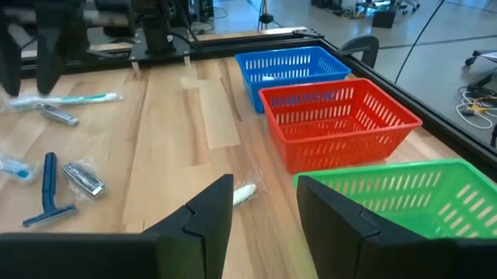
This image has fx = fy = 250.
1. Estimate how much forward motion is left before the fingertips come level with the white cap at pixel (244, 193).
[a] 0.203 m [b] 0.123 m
b
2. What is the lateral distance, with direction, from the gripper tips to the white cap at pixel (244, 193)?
Left: 0.013 m.
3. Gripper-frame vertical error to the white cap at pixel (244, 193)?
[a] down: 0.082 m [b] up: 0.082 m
a
